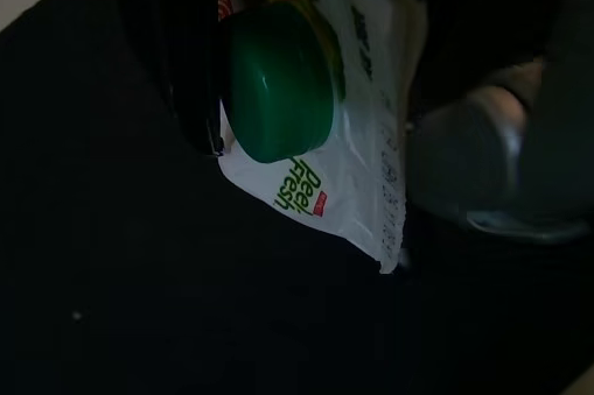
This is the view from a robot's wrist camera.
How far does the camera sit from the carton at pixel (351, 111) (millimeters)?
about 78 mm
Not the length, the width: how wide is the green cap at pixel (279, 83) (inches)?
about 0.8 in
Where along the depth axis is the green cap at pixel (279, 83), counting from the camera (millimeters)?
about 76 mm
